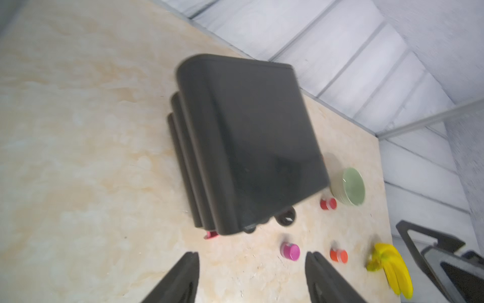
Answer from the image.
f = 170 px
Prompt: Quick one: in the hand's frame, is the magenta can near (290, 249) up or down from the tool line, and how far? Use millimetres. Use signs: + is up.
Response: -254

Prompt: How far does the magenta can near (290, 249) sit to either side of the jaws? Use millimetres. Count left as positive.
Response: -97

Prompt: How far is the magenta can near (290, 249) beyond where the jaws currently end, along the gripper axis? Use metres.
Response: 0.19

